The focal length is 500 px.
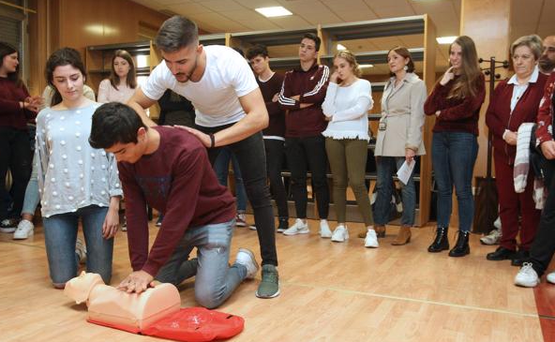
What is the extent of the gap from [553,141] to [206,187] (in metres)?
1.78

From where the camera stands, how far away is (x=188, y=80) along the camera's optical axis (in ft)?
6.68

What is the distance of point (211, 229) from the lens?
6.75 ft

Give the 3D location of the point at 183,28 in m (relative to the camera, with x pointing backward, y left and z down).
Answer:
(-1.79, 0.33, -0.51)

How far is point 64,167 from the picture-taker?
7.54 ft

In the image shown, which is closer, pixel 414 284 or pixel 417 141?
pixel 414 284

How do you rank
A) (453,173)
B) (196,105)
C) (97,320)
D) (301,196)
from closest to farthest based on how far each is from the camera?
(97,320)
(196,105)
(453,173)
(301,196)

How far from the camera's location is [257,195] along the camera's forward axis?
2258 millimetres

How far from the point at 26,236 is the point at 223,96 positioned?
2.14 meters

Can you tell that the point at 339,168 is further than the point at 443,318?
Yes

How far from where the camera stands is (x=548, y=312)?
208cm

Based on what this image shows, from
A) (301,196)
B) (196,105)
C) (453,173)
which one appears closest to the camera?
(196,105)

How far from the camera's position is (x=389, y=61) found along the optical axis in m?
3.54

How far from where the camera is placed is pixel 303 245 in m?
3.42

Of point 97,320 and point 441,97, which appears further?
point 441,97

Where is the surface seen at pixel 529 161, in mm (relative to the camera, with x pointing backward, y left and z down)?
(-2811, -1402, -52)

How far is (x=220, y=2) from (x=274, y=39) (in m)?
2.35

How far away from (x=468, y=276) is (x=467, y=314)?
66 cm

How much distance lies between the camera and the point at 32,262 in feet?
9.21

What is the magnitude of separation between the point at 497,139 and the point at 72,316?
102 inches

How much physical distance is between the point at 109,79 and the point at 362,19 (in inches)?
189

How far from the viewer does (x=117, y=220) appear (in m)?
2.27

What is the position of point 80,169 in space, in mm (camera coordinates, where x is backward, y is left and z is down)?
(-2303, 901, -9)
